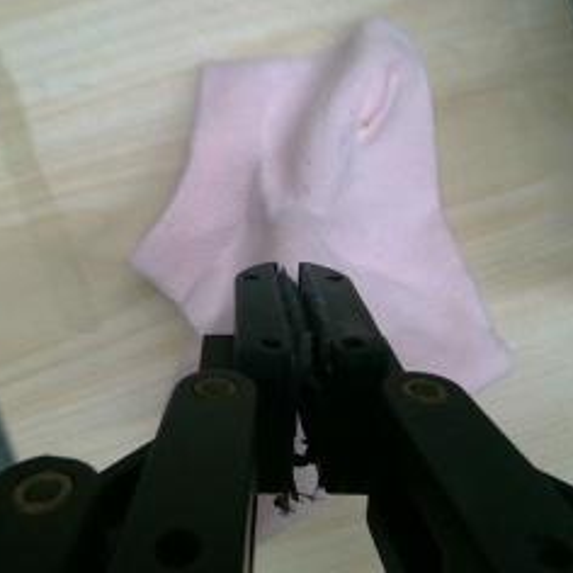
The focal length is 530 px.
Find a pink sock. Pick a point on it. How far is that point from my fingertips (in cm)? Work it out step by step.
Where the fingertips would meet: pixel (287, 316), depth ≈ 11.4 cm
Pink sock: pixel (309, 188), depth ≈ 14.3 cm
Ahead = object depth − fingertip depth = 14.3 − 11.4 = 2.9 cm
Right of the fingertips ≈ 0.8 cm
Down from the fingertips ≈ -3.3 cm
Total distance = √(ahead² + right² + down²) = √(2.9² + 0.8² + (-3.3)²) = 4.5 cm
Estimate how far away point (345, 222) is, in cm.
14.5
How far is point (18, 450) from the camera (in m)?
0.156
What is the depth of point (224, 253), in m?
0.153
